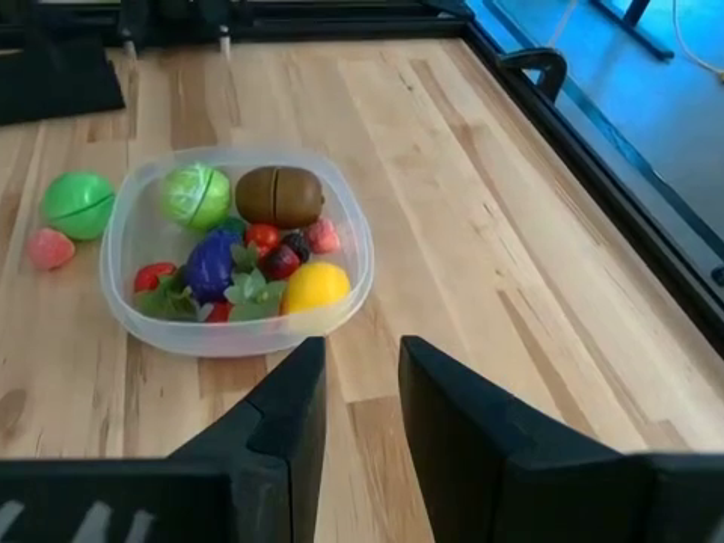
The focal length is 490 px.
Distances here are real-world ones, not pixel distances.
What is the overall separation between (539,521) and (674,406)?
34.9cm

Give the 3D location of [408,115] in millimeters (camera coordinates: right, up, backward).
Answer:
(47, 165, -525)

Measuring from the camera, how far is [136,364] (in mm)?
298

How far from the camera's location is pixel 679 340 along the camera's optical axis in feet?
1.240

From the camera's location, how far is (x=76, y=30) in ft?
1.701

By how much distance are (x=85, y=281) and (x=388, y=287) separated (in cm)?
21.9

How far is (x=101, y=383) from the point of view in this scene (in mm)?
287

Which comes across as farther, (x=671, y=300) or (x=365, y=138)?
(x=365, y=138)

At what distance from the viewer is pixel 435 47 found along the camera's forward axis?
0.634m

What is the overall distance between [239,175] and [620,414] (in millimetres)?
312

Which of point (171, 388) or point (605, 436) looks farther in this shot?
point (605, 436)

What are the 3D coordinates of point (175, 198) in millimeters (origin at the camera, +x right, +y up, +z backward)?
(-130, 51, -333)

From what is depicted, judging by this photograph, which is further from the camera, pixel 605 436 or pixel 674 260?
pixel 674 260

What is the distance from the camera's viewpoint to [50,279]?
1.076 ft

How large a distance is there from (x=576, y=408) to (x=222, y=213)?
27.3cm

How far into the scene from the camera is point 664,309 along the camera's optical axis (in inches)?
15.61

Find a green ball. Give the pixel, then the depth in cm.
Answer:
(77, 199), 32.6 cm

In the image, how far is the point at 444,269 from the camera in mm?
390
